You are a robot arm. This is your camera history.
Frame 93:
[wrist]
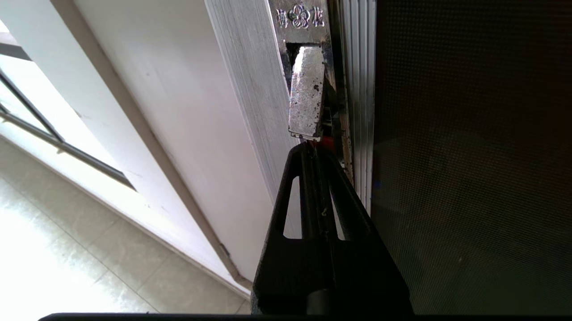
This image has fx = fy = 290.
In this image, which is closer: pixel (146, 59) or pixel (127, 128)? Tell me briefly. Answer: Should be pixel (146, 59).
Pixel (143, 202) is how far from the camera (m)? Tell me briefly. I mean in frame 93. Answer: 1.37 m from the camera.
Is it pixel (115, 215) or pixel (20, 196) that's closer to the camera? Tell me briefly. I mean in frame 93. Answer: Pixel (115, 215).
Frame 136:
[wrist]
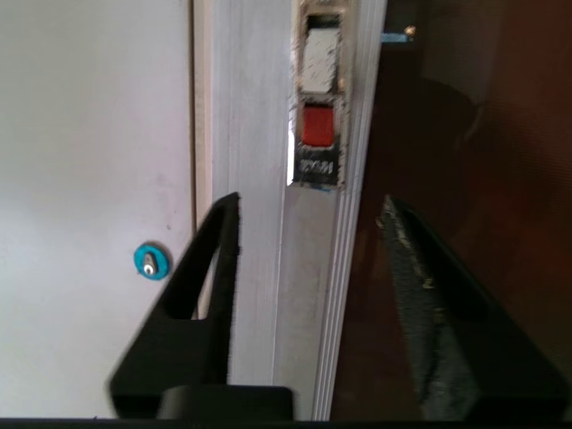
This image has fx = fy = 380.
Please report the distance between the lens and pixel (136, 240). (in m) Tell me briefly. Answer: Looks like 0.48 m.
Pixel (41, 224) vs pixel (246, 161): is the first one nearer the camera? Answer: no
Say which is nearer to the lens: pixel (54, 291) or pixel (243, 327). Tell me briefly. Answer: Pixel (243, 327) is in front.
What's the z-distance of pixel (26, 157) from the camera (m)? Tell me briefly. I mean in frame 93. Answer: 2.86 m.
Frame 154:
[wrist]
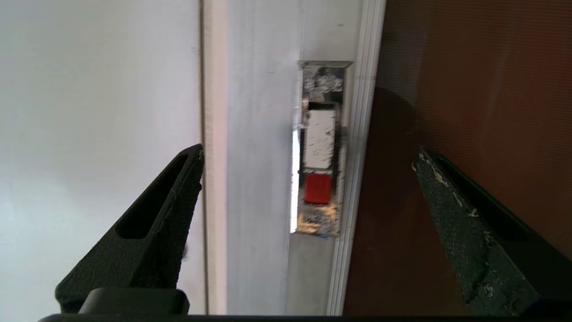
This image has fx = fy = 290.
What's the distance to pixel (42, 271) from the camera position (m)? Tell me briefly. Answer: I'd say 0.51 m.
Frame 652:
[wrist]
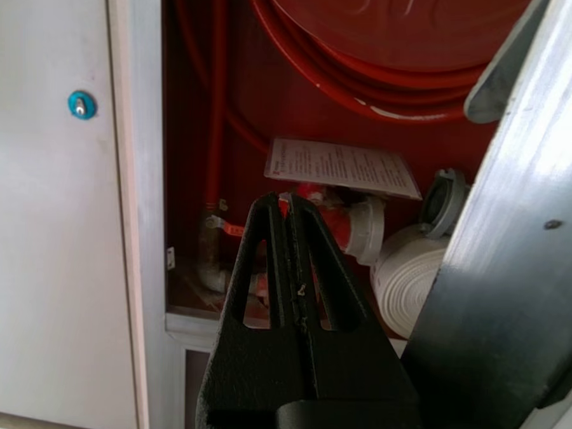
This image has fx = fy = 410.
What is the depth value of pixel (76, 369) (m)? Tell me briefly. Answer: The camera is 1.05 m from pixel (76, 369).
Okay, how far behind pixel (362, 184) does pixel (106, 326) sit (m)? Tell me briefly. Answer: Around 0.45 m deeper.
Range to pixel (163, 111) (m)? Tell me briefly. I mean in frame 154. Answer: Roughly 0.39 m from the viewpoint.
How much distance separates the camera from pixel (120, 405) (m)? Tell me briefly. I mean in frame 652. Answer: Somewhere near 1.11 m.
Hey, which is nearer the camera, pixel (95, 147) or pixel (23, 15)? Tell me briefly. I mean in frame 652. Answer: That would be pixel (23, 15).
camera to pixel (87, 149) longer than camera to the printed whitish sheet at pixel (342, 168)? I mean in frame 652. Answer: yes
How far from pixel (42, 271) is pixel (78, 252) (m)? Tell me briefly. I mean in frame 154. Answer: Approximately 0.10 m.
